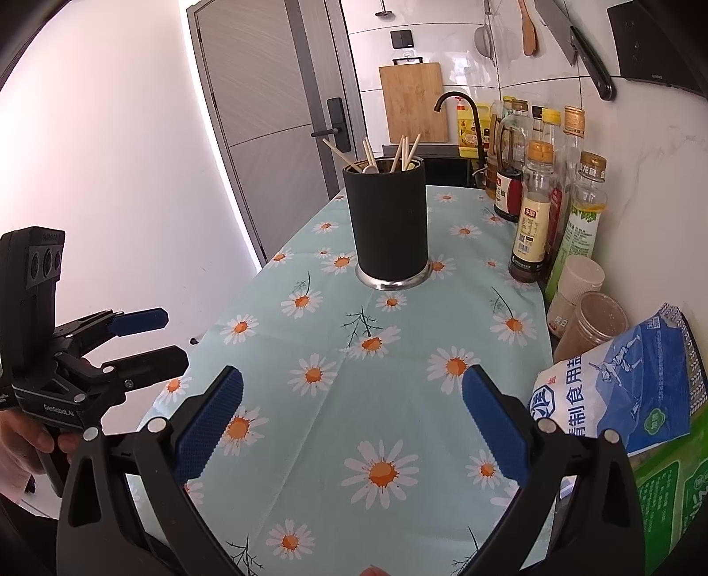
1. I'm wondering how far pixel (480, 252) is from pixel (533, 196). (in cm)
15.5 cm.
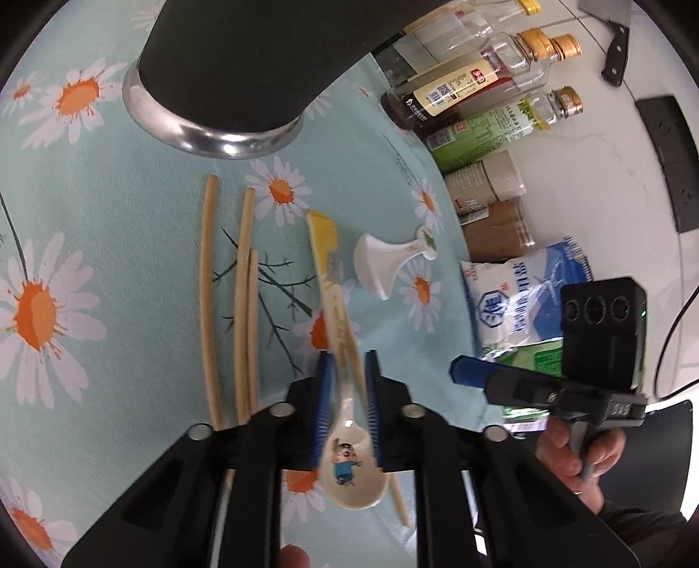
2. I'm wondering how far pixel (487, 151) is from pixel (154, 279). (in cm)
31.9 cm.
